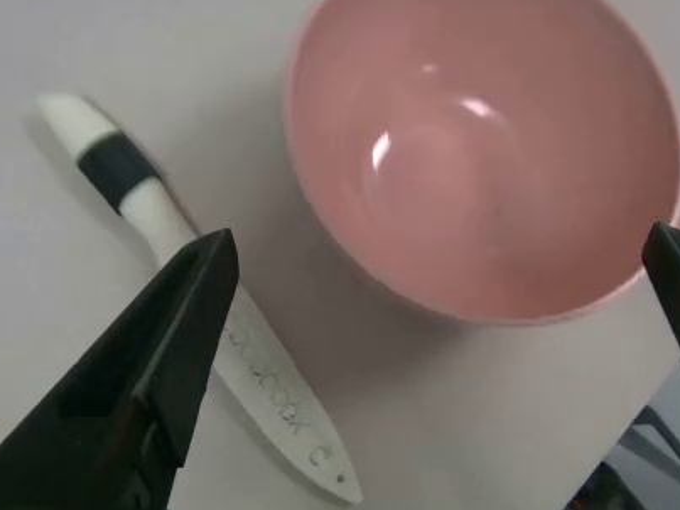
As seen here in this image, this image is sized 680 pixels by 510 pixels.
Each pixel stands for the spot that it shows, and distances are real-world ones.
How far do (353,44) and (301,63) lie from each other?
38 millimetres

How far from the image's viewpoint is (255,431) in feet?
0.726

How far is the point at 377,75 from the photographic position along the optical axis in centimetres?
23.6

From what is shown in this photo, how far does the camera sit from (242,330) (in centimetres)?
22.3

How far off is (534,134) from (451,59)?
0.050 metres

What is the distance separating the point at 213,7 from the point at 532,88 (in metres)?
0.156

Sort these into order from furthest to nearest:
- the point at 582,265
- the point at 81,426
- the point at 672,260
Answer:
the point at 582,265, the point at 672,260, the point at 81,426

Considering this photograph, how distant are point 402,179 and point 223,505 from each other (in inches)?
6.03

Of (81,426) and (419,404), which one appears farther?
(419,404)

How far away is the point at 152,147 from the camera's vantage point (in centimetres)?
25.2

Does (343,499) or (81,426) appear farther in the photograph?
(343,499)

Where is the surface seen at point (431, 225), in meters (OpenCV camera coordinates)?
(0.041, -0.013, 0.250)

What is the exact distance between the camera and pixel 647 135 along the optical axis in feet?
0.667

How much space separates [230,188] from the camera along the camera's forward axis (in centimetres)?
25.0

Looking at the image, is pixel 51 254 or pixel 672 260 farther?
pixel 51 254

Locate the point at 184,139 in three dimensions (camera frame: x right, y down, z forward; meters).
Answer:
(-0.068, -0.051, 0.255)

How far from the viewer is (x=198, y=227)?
0.243 metres

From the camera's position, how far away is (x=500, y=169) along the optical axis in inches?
10.02

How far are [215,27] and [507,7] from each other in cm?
13.7

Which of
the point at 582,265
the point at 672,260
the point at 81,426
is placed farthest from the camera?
the point at 582,265

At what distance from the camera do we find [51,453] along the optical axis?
0.076 meters

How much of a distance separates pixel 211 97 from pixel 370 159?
0.258 feet

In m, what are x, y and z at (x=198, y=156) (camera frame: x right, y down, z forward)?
(-0.062, -0.043, 0.253)
